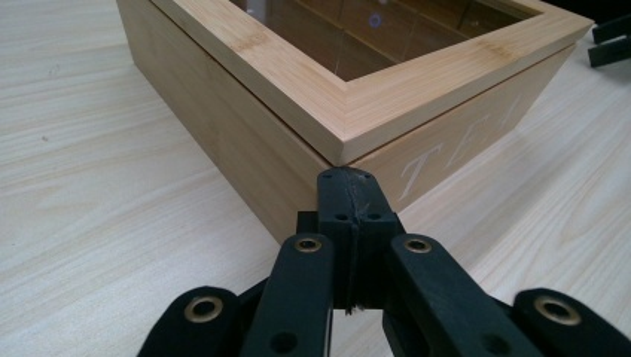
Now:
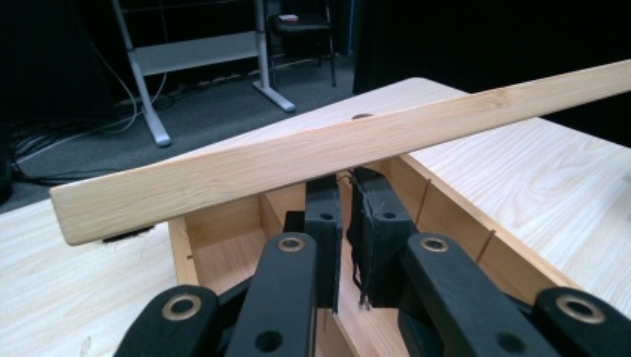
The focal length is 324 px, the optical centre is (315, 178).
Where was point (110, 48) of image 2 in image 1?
out of view
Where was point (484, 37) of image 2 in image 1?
out of view
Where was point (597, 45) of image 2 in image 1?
out of view
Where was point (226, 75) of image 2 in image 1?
out of view
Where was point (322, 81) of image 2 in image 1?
out of view
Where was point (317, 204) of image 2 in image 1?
on the gripper
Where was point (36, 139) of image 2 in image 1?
out of view
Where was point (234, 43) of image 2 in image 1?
out of view
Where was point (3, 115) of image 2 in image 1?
out of view
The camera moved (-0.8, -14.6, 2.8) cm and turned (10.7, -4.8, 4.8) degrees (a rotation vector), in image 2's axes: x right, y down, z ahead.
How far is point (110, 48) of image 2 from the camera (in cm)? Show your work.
In image 1: out of view, so can't triangulate
Estimated depth ~ 179.6 cm
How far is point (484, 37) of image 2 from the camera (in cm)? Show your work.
In image 1: out of view, so can't triangulate
Estimated depth ~ 108.0 cm
